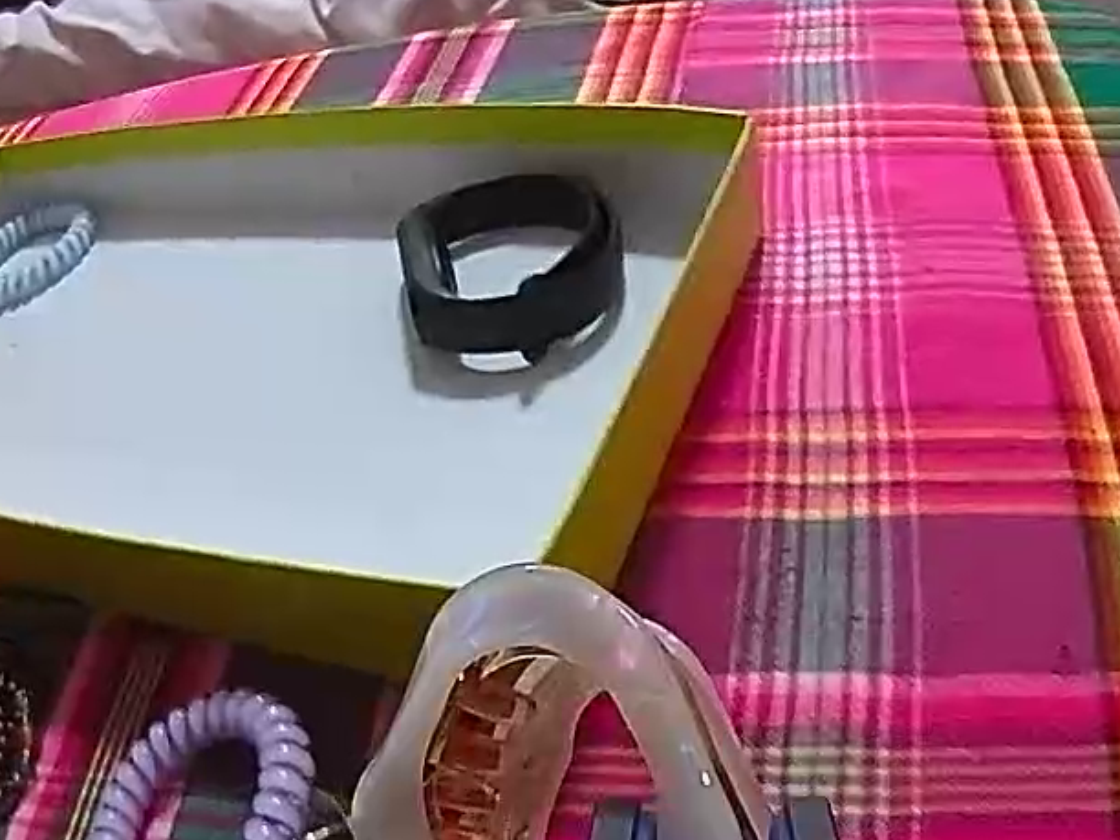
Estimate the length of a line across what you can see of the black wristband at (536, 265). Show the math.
Actual size ~ 5.1 cm
Edge pixels: (405, 284), (620, 254)
Apparent size = sqrt((620 - 405)**2 + (284 - 254)**2) = 217 px
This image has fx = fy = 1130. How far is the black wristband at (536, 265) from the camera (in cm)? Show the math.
Distance from the camera = focal length * actual size / apparent size = 1130 * 5.1 / 217 = 26.6 cm
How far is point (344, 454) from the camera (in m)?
0.240
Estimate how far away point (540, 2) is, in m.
0.600
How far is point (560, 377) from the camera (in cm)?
24.9
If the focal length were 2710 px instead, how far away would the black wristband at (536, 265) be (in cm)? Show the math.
Distance from the camera = focal length * actual size / apparent size = 2710 * 5.1 / 217 = 63.7 cm
